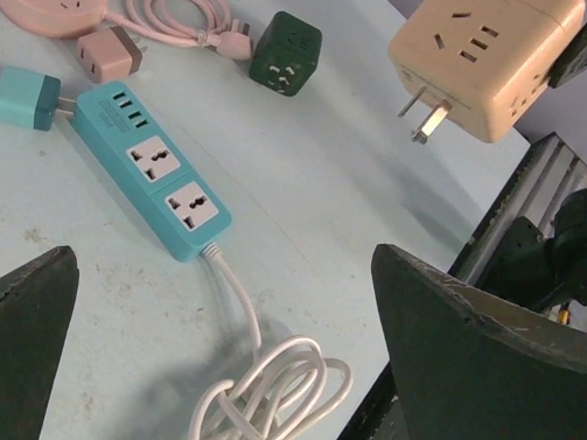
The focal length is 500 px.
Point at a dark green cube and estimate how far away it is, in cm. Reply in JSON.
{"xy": [288, 47], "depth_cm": 49.8}
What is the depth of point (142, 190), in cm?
38.8
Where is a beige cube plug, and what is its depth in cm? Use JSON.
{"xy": [481, 41], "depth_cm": 20.4}
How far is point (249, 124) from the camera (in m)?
0.503
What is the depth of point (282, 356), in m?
0.396
